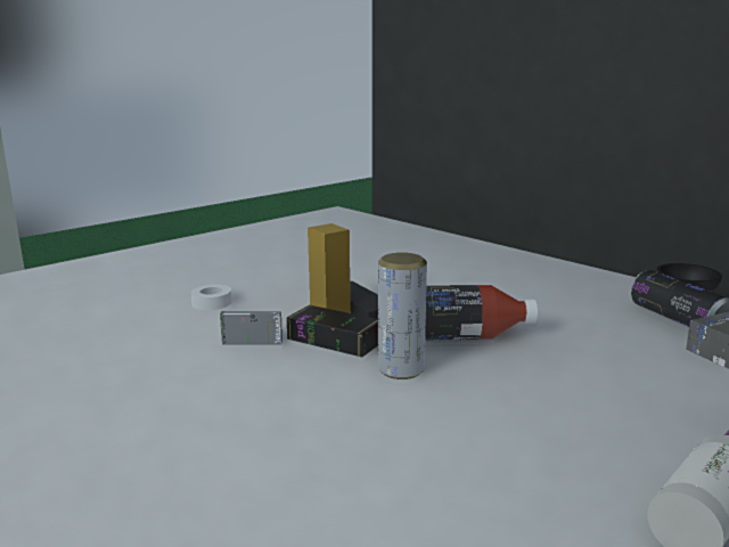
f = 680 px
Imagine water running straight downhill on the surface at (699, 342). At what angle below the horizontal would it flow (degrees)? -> 90
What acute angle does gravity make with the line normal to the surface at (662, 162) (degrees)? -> 90
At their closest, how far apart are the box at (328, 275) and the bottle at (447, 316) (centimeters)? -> 6.8
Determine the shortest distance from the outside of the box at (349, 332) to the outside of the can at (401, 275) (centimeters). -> 2.9
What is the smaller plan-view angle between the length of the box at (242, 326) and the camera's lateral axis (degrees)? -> 1
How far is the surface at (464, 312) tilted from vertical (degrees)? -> 20
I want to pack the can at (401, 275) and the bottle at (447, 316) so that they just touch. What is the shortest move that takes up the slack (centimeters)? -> 3.1
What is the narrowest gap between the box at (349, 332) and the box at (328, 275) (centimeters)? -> 2.2
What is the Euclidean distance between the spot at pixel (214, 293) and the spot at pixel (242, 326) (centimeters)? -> 17.9
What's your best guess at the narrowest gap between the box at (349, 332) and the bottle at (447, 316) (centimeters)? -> 1.2
